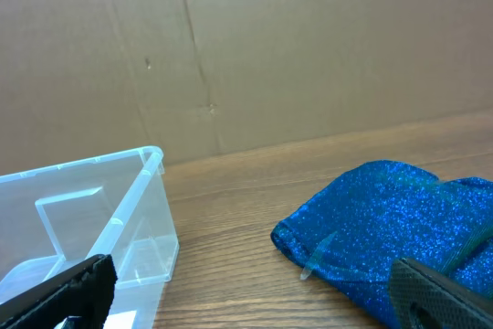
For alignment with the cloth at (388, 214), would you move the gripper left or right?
right
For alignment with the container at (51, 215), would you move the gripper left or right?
left
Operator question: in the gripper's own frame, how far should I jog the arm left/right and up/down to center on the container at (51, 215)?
26.6 centimetres left, 15.3 centimetres down
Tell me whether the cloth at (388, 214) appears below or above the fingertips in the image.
above
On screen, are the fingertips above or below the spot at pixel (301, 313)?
above
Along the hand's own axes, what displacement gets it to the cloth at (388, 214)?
13.8 centimetres right, 10.0 centimetres down, 18.1 centimetres forward
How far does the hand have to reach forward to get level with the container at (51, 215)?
25.2 centimetres
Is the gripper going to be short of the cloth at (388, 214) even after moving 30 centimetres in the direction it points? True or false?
false
